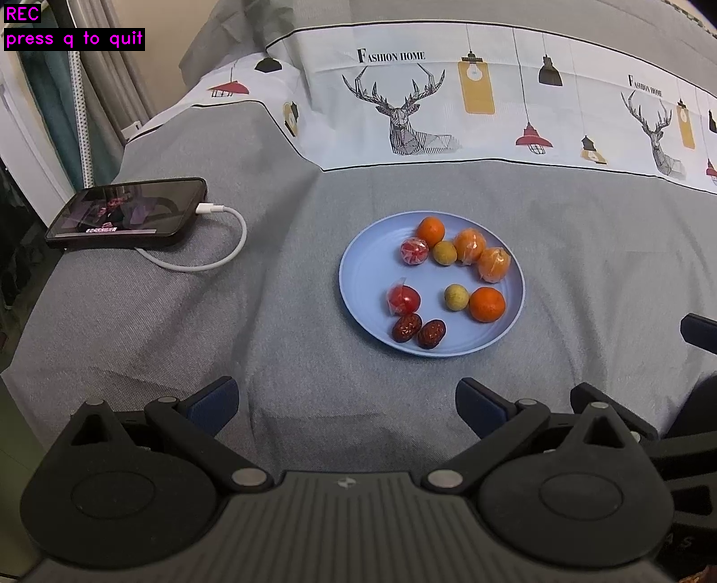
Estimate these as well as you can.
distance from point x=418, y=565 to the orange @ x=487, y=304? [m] Roughly 0.298 metres.
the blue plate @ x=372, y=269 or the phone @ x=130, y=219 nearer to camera The phone is the nearer one.
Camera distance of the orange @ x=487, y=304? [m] Roughly 0.306 metres from the viewpoint.
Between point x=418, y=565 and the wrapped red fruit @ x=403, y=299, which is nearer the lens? Point x=418, y=565 is in front.
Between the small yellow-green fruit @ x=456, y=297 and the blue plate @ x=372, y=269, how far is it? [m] Approximately 0.099 metres.
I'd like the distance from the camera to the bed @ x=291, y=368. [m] Looks like 0.302 metres.
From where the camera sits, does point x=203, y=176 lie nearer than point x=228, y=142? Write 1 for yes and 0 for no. 1
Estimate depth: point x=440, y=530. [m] 0.045 metres or so.
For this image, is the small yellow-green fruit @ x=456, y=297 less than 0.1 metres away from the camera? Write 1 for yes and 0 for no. 0
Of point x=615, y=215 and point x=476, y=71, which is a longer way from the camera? The more distant is point x=476, y=71.
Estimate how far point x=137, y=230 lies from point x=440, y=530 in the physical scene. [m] Straight line: 0.262 metres.
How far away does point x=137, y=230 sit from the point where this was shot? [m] That's 0.214 metres.
